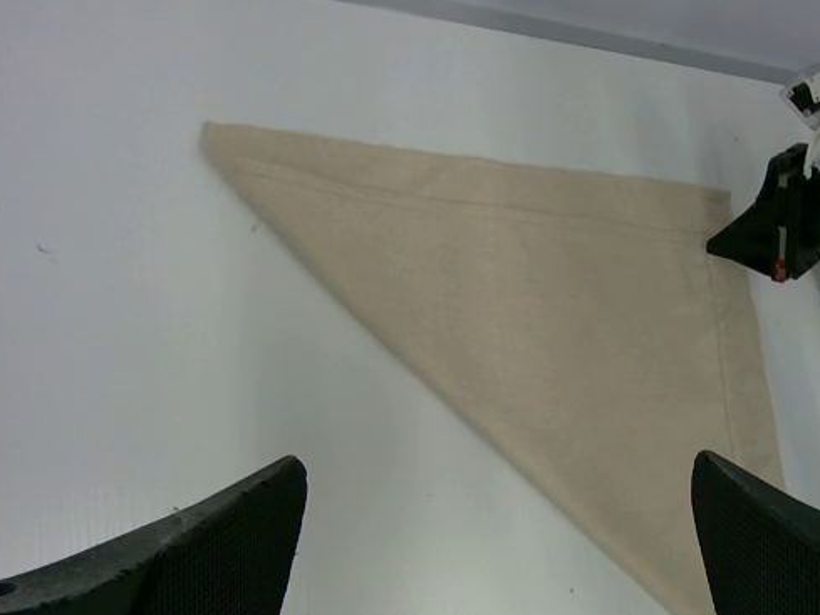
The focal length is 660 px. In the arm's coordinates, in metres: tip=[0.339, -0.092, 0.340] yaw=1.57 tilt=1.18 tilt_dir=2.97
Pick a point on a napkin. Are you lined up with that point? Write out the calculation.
Napkin: pixel (540, 290)
Spot straight below the gripper: (312, 521)
Error right in the picture ~ 0.173 m
Error up in the picture ~ 0.192 m
Picture right, in the arm's axes = (cos(yaw), sin(yaw)) = (cos(1.57), sin(1.57)) = (0.001, 1.000)
Picture up, in the arm's axes = (-sin(yaw), cos(yaw)) = (-1.000, 0.001)
Move = error right * picture right + error up * picture up = 0.173 * (0.001, 1.000) + 0.192 * (-1.000, 0.001) = (-0.192, 0.173) m
New position = tip + move = (0.339, -0.092) + (-0.192, 0.173) = (0.147, 0.081) m
Distance to move = sqrt((-0.192)**2 + 0.173**2) = 0.258 m
Lined up (within 0.02 m)? 0.258 >= 0.02, so no
